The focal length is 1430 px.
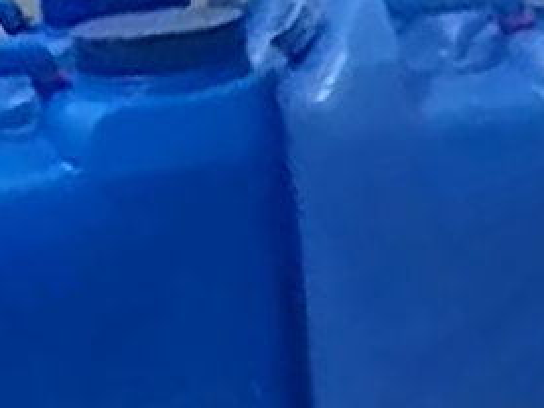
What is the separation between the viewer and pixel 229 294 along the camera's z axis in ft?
3.583

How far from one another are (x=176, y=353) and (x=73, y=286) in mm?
106

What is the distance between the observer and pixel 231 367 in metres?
1.131

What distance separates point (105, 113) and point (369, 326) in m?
0.258

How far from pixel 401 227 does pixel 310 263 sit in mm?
71

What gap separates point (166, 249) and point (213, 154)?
8.8 cm

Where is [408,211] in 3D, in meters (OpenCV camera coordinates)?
(0.098, 0.006, 1.026)

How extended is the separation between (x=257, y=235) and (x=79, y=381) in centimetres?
18.9

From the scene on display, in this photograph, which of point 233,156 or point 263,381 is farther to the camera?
point 263,381

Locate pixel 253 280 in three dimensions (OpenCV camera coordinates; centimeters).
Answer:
(-1.4, 5.9, 108.9)

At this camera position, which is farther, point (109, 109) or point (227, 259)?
point (227, 259)

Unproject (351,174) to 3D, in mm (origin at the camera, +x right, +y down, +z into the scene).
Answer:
(57, -21, 1015)

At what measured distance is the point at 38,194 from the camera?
99.2 centimetres

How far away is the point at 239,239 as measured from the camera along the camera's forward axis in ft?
3.486

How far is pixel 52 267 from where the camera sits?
1.044 m

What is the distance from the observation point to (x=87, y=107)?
3.135 feet

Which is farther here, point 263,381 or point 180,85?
point 263,381

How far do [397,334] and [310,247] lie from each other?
9.6 centimetres

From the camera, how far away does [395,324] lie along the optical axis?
3.479 feet

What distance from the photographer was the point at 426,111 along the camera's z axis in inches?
39.09

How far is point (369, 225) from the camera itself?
1.031m
